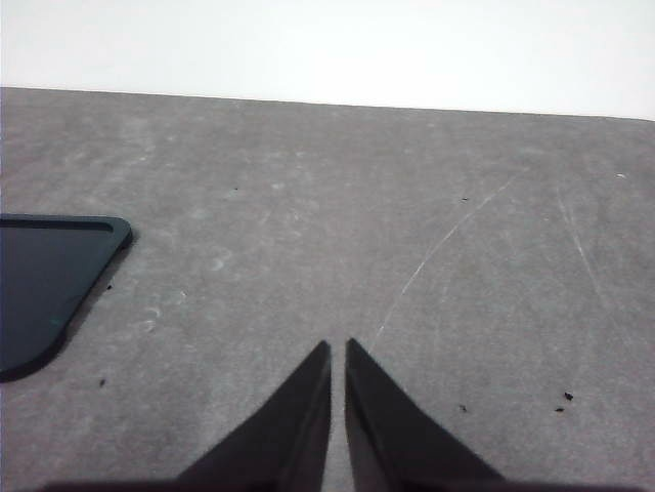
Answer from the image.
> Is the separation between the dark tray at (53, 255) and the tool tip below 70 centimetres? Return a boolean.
True
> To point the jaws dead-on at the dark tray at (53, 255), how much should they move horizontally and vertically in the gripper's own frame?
20.5 centimetres left, 5.7 centimetres down
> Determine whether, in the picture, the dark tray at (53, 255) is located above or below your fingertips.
Above
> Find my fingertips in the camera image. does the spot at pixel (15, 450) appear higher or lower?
Lower
